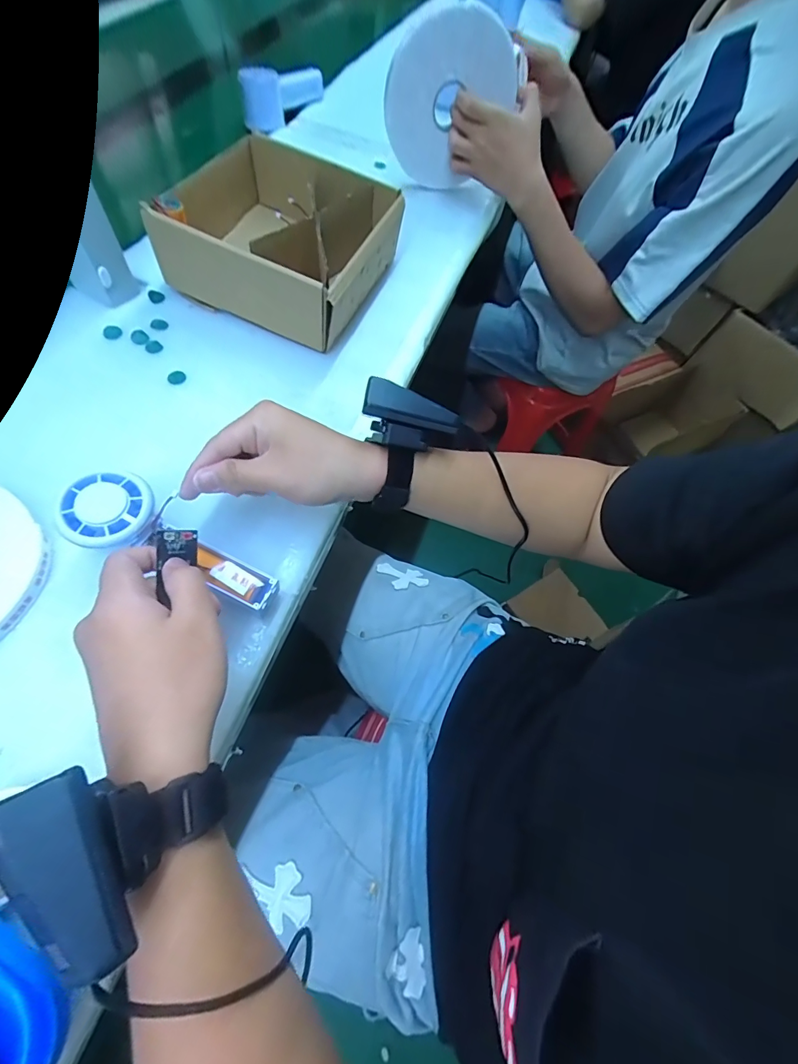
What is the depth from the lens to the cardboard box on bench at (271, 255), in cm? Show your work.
Edge pixels: (140, 204), (367, 297)
True size across the view ≈ 26.2 cm
Size in the image = √((367 − 140)² + (297 − 204)²) = 245 px
Focal length ≈ 430 px
Distance = focal length × true size / size in the image = 430 × 26.2 / 245 = 46.0 cm
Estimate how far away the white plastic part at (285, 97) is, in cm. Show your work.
Edge pixels: (240, 91), (323, 91)
True size across the view ≈ 12.1 cm
Size in the image = 323 − 240 = 83 px
Distance = focal length × true size / size in the image = 430 × 12.1 / 83 = 62.7 cm
